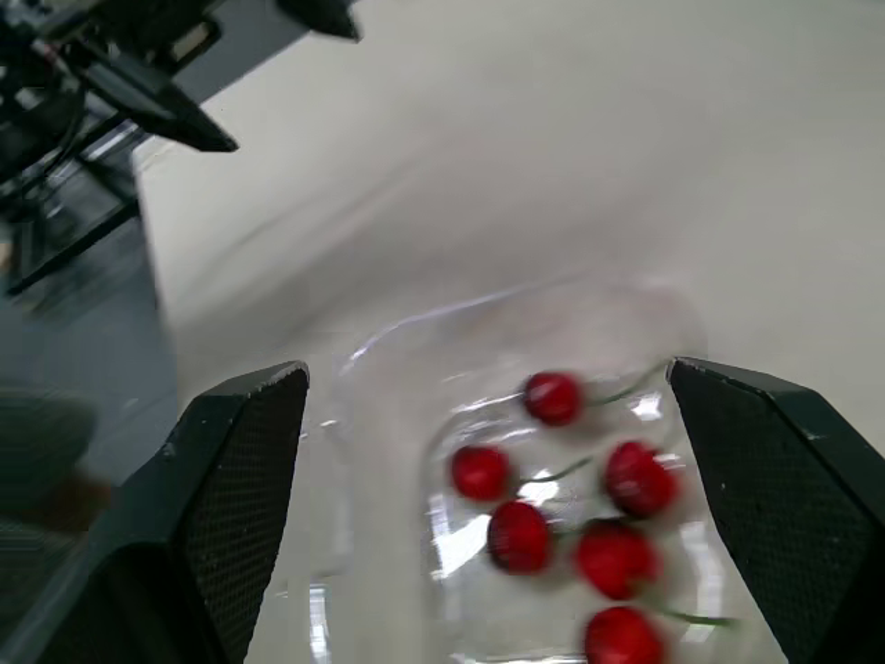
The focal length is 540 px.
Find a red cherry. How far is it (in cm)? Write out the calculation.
Position in the image: (517, 538)
Edges: (519, 502), (519, 573)
Apparent span = 573 - 502 = 71 px
Physical span ≈ 2.7 cm
Distance from the camera = focal length × physical span / apparent span = 540 × 2.7 / 71 = 20.5 cm
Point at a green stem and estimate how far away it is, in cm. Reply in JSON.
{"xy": [625, 393], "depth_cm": 26.1}
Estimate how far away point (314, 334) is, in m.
0.363
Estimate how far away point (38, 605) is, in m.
0.049
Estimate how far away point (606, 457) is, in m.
0.250
